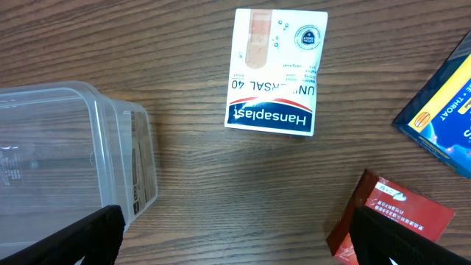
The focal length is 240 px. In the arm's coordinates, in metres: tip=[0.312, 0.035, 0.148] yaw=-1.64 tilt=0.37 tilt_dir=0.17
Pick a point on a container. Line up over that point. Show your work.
Container: at (77, 163)
Spot straight below the gripper: (247, 154)
Offset right in the image ≈ -0.198 m
Offset up in the image ≈ -0.016 m
Image right, in the arm's axes = (cos(yaw), sin(yaw)) = (cos(-1.64), sin(-1.64)) = (-0.069, -0.998)
Image up, in the arm's axes = (-sin(yaw), cos(yaw)) = (0.998, -0.069)
Move = offset right × image right + offset up × image up = -0.198 × (-0.069, -0.998) + (-0.016) × (0.998, -0.069) = (-0.002, 0.199) m
Goal = tip + move = (0.312, 0.035) + (-0.002, 0.199) = (0.310, 0.234) m
Distance to move = √((-0.002)² + 0.199²) = 0.199 m
Lined up to begin with (within 0.02 m)? 0.199 ≥ 0.02, so no
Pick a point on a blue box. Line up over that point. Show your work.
Blue box: at (434, 118)
Spot straight below the gripper: (247, 154)
Offset right in the image ≈ 0.160 m
Offset up in the image ≈ 0.040 m
Image right, in the arm's axes = (cos(yaw), sin(yaw)) = (cos(-1.64), sin(-1.64)) = (-0.069, -0.998)
Image up, in the arm's axes = (-sin(yaw), cos(yaw)) = (0.998, -0.069)
Move = offset right × image right + offset up × image up = 0.160 × (-0.069, -0.998) + 0.040 × (0.998, -0.069) = (0.029, -0.162) m
Goal = tip + move = (0.312, 0.035) + (0.029, -0.162) = (0.341, -0.127) m
Distance to move = √(0.029² + (-0.162)²) = 0.165 m
Lined up to begin with (within 0.02 m)? 0.165 ≥ 0.02, so no
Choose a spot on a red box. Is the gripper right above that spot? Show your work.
Red box: at (406, 207)
Spot straight below the gripper: (247, 154)
Offset right in the image ≈ 0.142 m
Offset up in the image ≈ -0.038 m
Image right, in the arm's axes = (cos(yaw), sin(yaw)) = (cos(-1.64), sin(-1.64)) = (-0.069, -0.998)
Image up, in the arm's axes = (-sin(yaw), cos(yaw)) = (0.998, -0.069)
Move = offset right × image right + offset up × image up = 0.142 × (-0.069, -0.998) + (-0.038) × (0.998, -0.069) = (-0.048, -0.139) m
Goal = tip + move = (0.312, 0.035) + (-0.048, -0.139) = (0.264, -0.104) m
Distance to move = √((-0.048)² + (-0.139)²) = 0.147 m
Lined up (within 0.02 m)? 0.147 ≥ 0.02, so no
